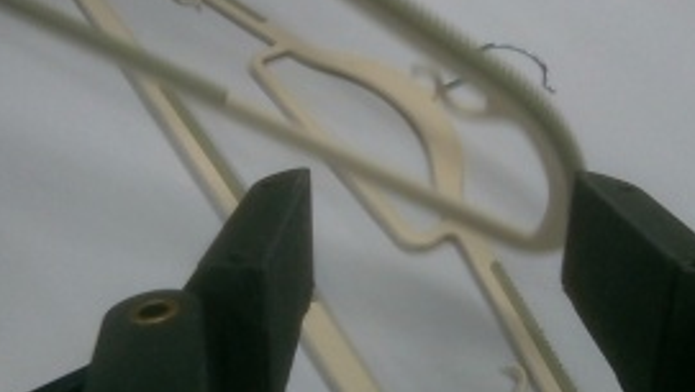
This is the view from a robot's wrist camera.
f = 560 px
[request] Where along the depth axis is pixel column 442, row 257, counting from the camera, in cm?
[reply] Approximately 25cm.
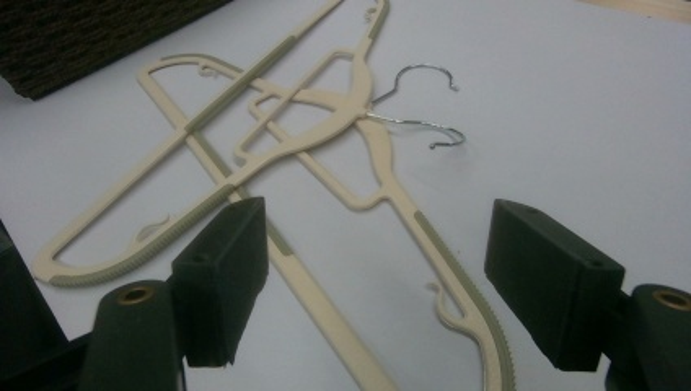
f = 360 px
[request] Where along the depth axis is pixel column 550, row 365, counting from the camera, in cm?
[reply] Approximately 16cm.
